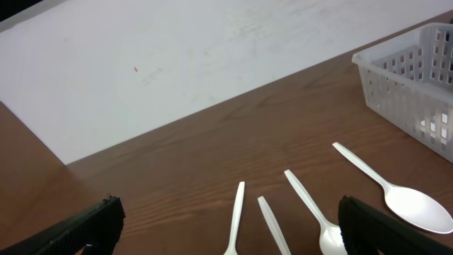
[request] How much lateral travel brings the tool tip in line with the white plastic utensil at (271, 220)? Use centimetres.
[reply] 5.2 cm to the right.
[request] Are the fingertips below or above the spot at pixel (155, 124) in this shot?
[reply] Below.
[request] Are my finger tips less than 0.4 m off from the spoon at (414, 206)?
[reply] Yes.
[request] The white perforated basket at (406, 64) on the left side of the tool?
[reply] No.
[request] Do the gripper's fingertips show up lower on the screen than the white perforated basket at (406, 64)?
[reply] Yes.
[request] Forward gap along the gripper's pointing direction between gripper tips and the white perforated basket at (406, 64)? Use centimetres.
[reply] 28.9 cm.
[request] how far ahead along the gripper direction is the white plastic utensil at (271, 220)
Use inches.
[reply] 5.0 in.
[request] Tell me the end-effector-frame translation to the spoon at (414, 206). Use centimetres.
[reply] 18.0 cm to the right; 9.2 cm down; 9.3 cm forward.
